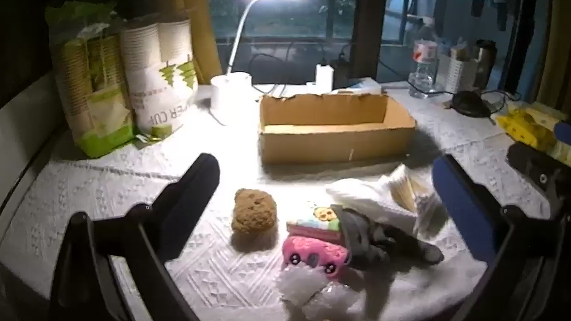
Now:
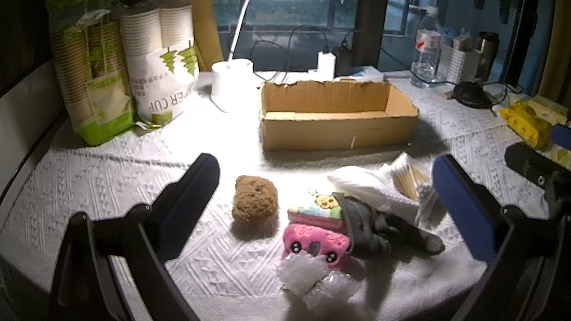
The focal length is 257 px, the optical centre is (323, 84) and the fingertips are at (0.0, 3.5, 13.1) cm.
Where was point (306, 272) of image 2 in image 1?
[305, 283]
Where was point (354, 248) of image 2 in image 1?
[352, 260]
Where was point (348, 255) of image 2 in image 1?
[346, 266]
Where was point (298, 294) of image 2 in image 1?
[297, 305]
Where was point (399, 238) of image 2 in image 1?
[397, 249]
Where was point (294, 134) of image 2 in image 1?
[292, 147]
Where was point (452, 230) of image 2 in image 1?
[450, 240]
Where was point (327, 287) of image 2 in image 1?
[326, 298]
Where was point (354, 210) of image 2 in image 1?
[352, 222]
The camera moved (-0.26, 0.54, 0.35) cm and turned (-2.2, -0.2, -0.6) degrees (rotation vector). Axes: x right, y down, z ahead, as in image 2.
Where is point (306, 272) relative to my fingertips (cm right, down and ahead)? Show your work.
Match in image 1: (305, 283)
Lens distortion: too large to triangulate
Depth ≈ 18.2 cm
Right of the camera ≈ -1.5 cm
Down from the camera ≈ 16.7 cm
From the fingertips = (right, down, depth) - fingertips = (-1.5, 16.7, 18.2) - (0.0, 3.5, 13.1) = (-1.5, 13.2, 5.1) cm
Between the fingers? no
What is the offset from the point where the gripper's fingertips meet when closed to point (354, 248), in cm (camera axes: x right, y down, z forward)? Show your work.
Match in image 1: (352, 260)
Lens distortion: too large to triangulate
Depth ≈ 20.5 cm
Right of the camera ≈ 2.9 cm
Down from the camera ≈ 15.5 cm
From the fingertips = (right, down, depth) - fingertips = (2.9, 15.5, 20.5) - (0.0, 3.5, 13.1) = (2.9, 12.0, 7.4) cm
Between the fingers? no
